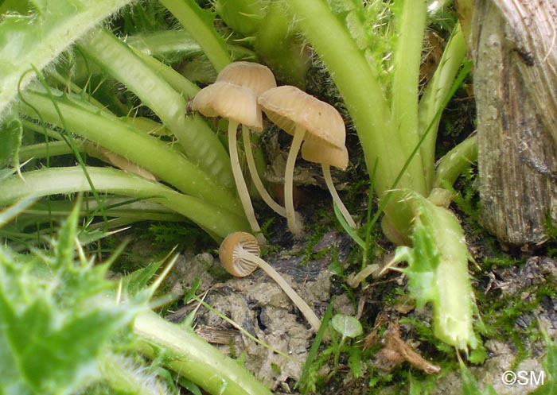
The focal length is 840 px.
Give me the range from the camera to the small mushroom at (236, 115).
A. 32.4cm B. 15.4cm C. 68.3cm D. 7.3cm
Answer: B.
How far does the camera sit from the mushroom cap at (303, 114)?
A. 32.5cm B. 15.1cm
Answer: B.
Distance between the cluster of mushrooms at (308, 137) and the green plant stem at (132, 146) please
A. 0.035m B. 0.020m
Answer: A.
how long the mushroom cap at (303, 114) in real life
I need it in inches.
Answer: 0.7in
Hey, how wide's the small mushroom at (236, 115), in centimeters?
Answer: 1.3cm
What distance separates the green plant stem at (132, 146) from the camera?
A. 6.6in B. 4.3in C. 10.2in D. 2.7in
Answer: A.
